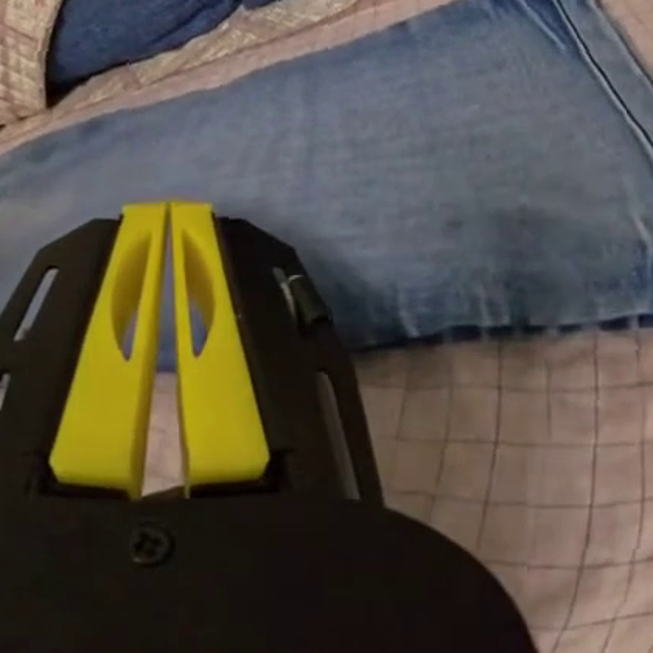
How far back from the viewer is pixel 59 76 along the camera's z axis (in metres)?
0.45

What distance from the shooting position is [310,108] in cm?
24.0

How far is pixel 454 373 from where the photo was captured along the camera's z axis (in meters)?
0.15

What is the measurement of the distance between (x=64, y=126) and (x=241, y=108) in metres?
0.30

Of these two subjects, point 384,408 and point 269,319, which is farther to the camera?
point 384,408

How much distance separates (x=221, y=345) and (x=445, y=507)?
9.3 centimetres

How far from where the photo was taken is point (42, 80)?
1.401 ft

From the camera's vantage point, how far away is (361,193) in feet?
0.64

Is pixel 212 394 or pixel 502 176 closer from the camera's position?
pixel 212 394

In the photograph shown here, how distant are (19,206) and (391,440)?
1.294 feet

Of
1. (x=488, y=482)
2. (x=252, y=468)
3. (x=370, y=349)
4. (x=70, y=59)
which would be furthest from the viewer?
(x=70, y=59)

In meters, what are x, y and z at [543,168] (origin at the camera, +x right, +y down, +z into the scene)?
(0.093, -0.058, 0.168)

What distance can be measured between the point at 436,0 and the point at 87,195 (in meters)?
0.30

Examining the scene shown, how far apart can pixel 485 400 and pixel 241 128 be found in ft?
0.71

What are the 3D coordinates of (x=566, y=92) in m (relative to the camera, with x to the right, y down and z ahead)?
(0.121, -0.097, 0.177)

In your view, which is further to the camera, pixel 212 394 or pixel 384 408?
pixel 384 408

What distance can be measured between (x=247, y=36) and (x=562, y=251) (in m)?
0.34

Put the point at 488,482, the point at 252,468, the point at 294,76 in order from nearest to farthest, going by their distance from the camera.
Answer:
the point at 252,468, the point at 488,482, the point at 294,76

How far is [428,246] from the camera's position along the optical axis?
0.17 meters

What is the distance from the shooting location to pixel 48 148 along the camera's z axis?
1.225ft

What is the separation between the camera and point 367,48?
0.25m

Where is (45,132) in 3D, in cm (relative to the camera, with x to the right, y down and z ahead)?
(-35.0, -23.8, 43.1)

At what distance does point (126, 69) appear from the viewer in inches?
17.08
